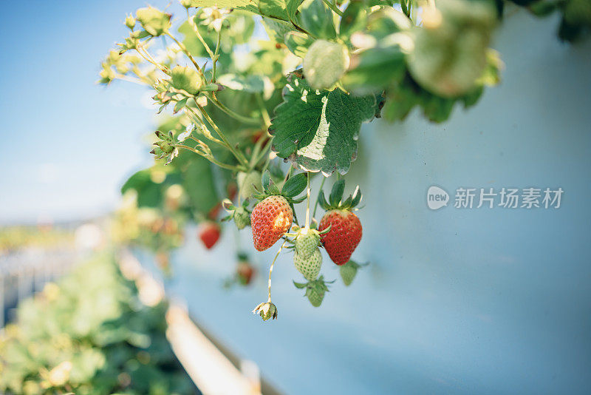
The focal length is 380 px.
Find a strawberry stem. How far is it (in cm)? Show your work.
Location: (271, 268)
Edges: (267, 300), (286, 240)
Span in the image = sqrt((286 - 267)^2 + (300 - 240)^2) = 63 px
Physical span: about 4.0 cm
Depth = focal length * physical span / span in the image = 380 * 4.0 / 63 = 24.1 cm
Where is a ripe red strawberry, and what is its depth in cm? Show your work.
Location: (340, 224)
Edges: (340, 180), (340, 265)
Span in the image = 265 - 180 = 85 px
Physical span: about 5.5 cm
Depth = focal length * physical span / span in the image = 380 * 5.5 / 85 = 24.6 cm
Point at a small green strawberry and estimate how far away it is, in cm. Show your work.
Location: (315, 290)
Edges: (295, 287), (327, 291)
Span in the image = sqrt((327 - 295)^2 + (291 - 287)^2) = 32 px
Physical span: about 2.3 cm
Depth = focal length * physical span / span in the image = 380 * 2.3 / 32 = 27.3 cm
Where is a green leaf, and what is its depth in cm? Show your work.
Location: (319, 126)
Edges: (269, 129), (373, 116)
Span in the image = sqrt((373 - 269)^2 + (129 - 116)^2) = 105 px
Physical span: about 6.5 cm
Depth = focal length * physical span / span in the image = 380 * 6.5 / 105 = 23.5 cm
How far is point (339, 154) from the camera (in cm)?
23.8
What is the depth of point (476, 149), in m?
0.22
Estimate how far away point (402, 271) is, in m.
0.28
